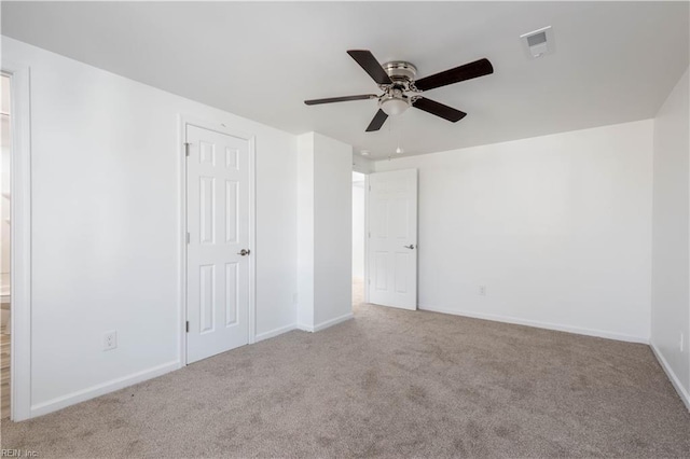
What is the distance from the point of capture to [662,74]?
7.76ft

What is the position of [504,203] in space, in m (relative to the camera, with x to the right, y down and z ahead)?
(2.03, -0.34, 4.21)

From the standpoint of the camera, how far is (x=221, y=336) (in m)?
3.12

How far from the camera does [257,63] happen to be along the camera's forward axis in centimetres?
221

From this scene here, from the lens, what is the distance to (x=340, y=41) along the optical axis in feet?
6.33

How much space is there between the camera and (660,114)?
120 inches

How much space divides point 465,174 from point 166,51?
12.1 ft

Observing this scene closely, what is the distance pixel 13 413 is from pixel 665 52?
4.56 meters

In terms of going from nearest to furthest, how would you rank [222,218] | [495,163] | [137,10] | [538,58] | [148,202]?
[137,10]
[538,58]
[148,202]
[222,218]
[495,163]

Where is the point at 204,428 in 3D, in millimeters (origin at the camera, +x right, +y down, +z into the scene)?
(-837, 1183, 1962)

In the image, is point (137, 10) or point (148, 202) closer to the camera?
point (137, 10)

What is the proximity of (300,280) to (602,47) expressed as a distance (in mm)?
3290

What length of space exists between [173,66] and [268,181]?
4.84ft

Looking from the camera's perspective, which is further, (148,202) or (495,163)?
(495,163)

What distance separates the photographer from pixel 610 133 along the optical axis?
3531mm

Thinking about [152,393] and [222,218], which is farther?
[222,218]

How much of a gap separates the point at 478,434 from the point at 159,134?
3086 mm

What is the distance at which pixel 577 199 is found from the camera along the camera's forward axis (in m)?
3.73

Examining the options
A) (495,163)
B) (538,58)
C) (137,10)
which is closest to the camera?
(137,10)

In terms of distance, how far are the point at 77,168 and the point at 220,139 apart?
116 cm

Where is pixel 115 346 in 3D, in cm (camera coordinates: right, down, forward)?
(-167, 85, 241)

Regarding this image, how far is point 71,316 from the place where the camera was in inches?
86.7

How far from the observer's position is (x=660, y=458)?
1.71m
